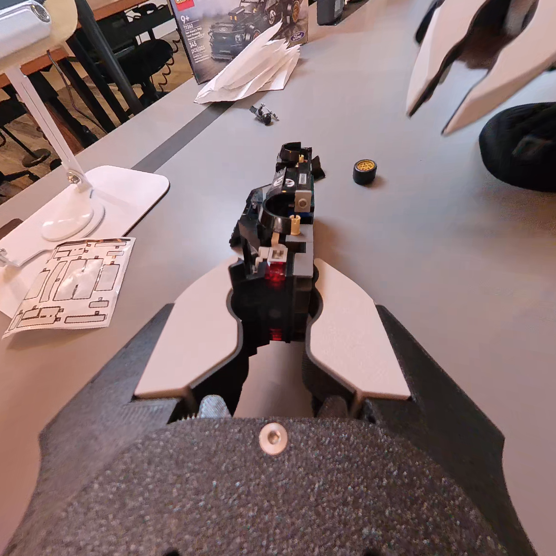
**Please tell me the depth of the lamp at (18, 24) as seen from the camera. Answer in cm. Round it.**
Its depth is about 18 centimetres.

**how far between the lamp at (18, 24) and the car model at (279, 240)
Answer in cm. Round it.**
Roughly 28 centimetres in a straight line.

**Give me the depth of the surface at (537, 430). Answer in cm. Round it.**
Roughly 13 centimetres from the viewpoint.

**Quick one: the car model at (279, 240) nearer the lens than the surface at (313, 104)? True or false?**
true

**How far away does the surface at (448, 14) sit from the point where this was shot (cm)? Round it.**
Close to 14 centimetres.

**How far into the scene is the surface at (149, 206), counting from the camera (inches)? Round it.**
It's roughly 11 inches from the lens.

